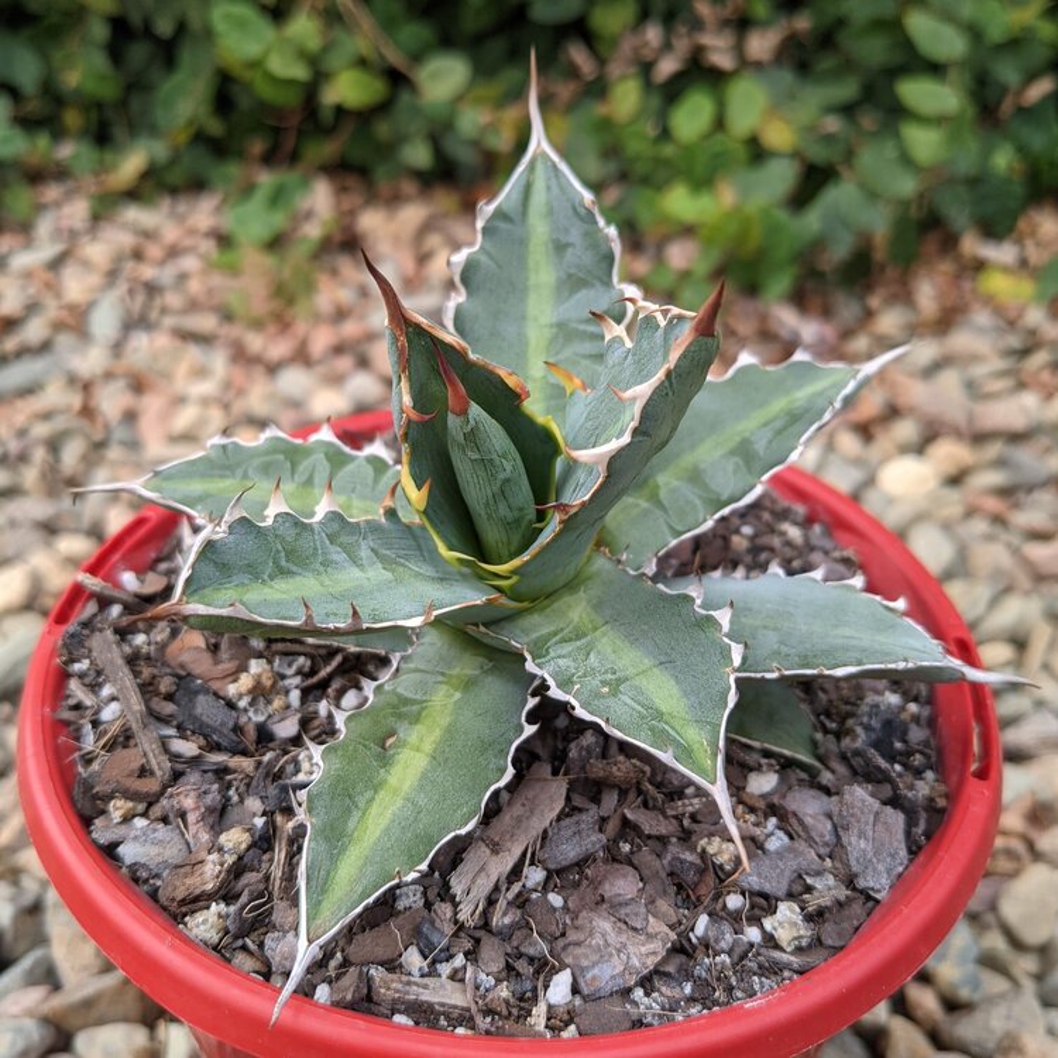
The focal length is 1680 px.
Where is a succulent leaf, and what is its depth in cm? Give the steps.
Location: (409, 775)
Edge pixels: (288, 992), (494, 651)
Apparent size = √((494 − 288)² + (992 − 651)²) = 398 px
Physical size ≈ 7.4 cm
Distance from the camera = focal length × physical size ÷ apparent size = 1680 × 7.4 ÷ 398 = 31.2 cm
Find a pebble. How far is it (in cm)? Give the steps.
Location: (98, 1003)
Edge pixels: (40, 1009), (150, 999)
Apparent size = √((150 − 40)² + (1009 − 999)²) = 110 px
Physical size ≈ 2.5 cm
Distance from the camera = focal length × physical size ÷ apparent size = 1680 × 2.5 ÷ 110 = 38.2 cm
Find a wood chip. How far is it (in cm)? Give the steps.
Location: (507, 840)
Edge pixels: (457, 914), (550, 770)
Apparent size = √((550 − 457)² + (914 − 770)²) = 171 px
Physical size ≈ 3.4 cm
Distance from the camera = focal length × physical size ÷ apparent size = 1680 × 3.4 ÷ 171 = 33.4 cm
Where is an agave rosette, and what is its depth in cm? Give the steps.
Location: (525, 543)
Edge pixels: (306, 797), (892, 353)
Apparent size = √((892 − 306)² + (797 − 353)²) = 735 px
Physical size ≈ 13.9 cm
Distance from the camera = focal length × physical size ÷ apparent size = 1680 × 13.9 ÷ 735 = 31.8 cm
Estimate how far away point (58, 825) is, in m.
0.322
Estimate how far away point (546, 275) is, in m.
0.346
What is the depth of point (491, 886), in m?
0.323
